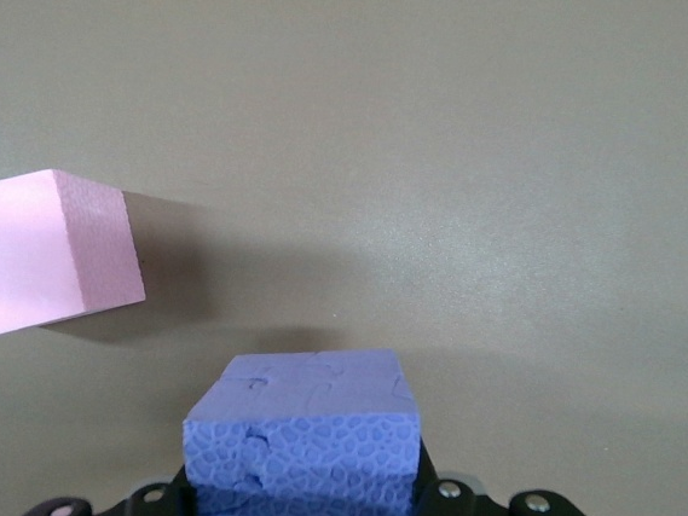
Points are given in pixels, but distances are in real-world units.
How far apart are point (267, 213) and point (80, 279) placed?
0.093 meters

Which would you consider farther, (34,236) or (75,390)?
(75,390)

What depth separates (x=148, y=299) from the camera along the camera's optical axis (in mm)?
243

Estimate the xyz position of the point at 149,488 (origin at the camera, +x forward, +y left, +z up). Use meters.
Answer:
(0.113, 0.048, -0.057)

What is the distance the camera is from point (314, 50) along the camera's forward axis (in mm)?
244

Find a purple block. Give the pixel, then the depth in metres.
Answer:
[302, 433], 0.116 metres

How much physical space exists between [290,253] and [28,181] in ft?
0.382

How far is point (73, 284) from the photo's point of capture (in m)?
0.184

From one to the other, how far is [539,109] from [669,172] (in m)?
0.075

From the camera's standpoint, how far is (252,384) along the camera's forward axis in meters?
0.141

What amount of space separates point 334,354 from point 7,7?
24.9cm

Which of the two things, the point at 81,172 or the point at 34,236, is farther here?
the point at 81,172

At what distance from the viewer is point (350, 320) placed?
24.1 cm

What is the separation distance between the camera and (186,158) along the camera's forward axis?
24.4cm

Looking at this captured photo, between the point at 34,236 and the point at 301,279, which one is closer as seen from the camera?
the point at 34,236

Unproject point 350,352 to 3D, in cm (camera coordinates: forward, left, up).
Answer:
(17.4, -0.2, -3.5)

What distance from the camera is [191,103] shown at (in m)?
0.244

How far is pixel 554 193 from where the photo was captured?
0.242 metres
